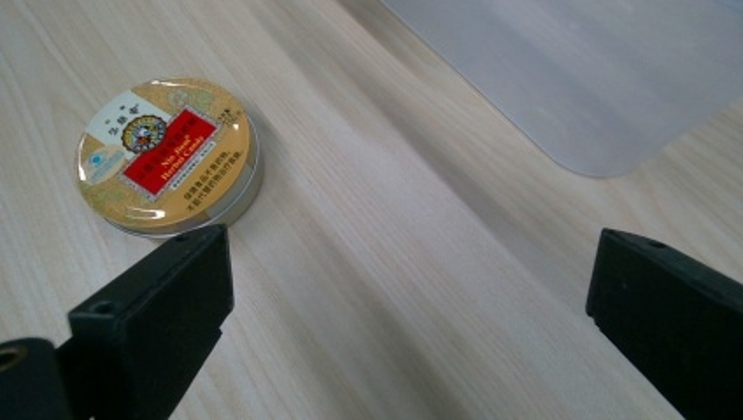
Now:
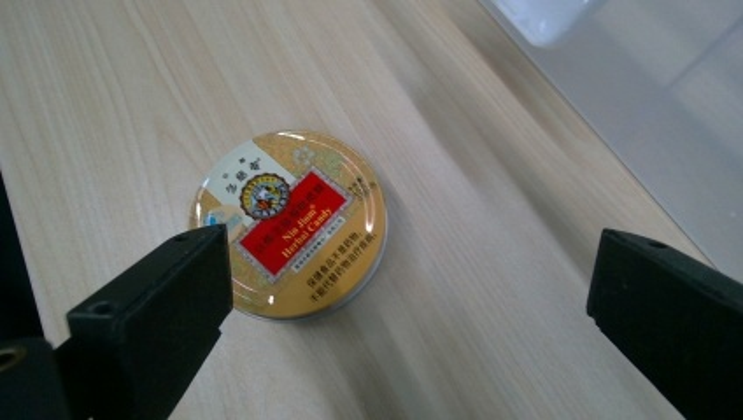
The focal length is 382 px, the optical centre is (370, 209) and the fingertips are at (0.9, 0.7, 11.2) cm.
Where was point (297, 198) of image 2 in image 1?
[173, 132]
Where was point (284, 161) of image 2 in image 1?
[161, 104]
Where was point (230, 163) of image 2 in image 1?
[111, 111]
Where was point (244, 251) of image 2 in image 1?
[127, 179]
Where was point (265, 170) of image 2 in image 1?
[143, 113]
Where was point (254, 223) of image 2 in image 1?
[136, 156]
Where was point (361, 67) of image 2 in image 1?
[239, 29]
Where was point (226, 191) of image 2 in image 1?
[109, 134]
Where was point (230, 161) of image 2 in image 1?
[111, 109]
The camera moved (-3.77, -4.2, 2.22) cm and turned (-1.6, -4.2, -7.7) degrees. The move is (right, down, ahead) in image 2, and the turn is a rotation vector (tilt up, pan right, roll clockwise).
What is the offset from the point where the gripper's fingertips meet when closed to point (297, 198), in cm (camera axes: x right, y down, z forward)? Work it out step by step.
In image 1: (173, 132)
Lens distortion: small
Corrected for the turn = (173, 132) rotated by (1.6, 4.2, 7.7) degrees = (218, 100)
Disparity in y = 100 − 198 = -98 px
Pixels from centre = 100 − 209 = -109 px
Depth = (focal length × move down − pixels from centre × move ahead) ÷ disparity = (382 × (-4.2) − (-109) × 2.22) ÷ (-98) = (-1604.4 − (-241.98)) ÷ (-98) = -1362.42 ÷ (-98) = 13.9 cm
Right of the camera = (x − centre x) × depth ÷ focal length = (297 − 370) × 13.9 ÷ 382 = -2.7 cm
Down from the camera = (y − centre y) × depth ÷ focal length = (198 − 209) × 13.9 ÷ 382 = -0.4 cm
Offset = (right, down, depth) − fingertips = (-2.7, -0.4, 13.9) − (0.9, 0.7, 11.2) = (-3.6, -1.1, 2.7) cm
Would closing now pinch that exact spot? no
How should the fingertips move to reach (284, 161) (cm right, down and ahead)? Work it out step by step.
In image 1: (161, 104)
Lens distortion: small
Corrected for the turn = (161, 104) rotated by (1.6, 4.2, 7.7) degrees = (210, 72)
Disparity in y = 72 − 161 = -89 px
Pixels from centre = 72 − 209 = -137 px
Depth = (focal length × move down − pixels from centre × move ahead) ÷ disparity = (382 × (-4.2) − (-137) × 2.22) ÷ (-89) = (-1604.4 − (-304.14)) ÷ (-89) = -1300.26 ÷ (-89) = 14.6 cm
Right of the camera = (x − centre x) × depth ÷ focal length = (284 − 370) × 14.6 ÷ 382 = -3.3 cm
Down from the camera = (y − centre y) × depth ÷ focal length = (161 − 209) × 14.6 ÷ 382 = -1.8 cm
Offset = (right, down, depth) − fingertips = (-3.3, -1.8, 14.6) − (0.9, 0.7, 11.2) = (-4.2, -2.5, 3.4) cm
Would closing now pinch that exact spot? no
